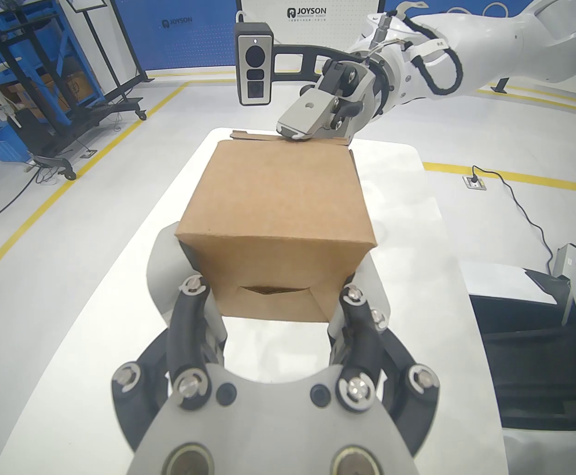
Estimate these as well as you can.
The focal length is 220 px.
Input: Is the separation between the surface at column 455, row 350 and the camera under 200 millimeters? Yes or no?
Output: no
Input: Is the separation between the surface at column 434, row 230 and the camera under 290 millimeters? Yes or no?
Output: no
Input: Is the separation between the surface at column 96, row 95 and the camera under 4000 millimeters? Yes or no?
Output: yes
Input: Is the separation between the surface at column 130, row 59 and the camera under 6000 millimeters? Yes or no?
Output: yes
Input: Is the separation between the surface at column 231, row 254 and the camera under 40 millimeters? Yes or no?
Output: no
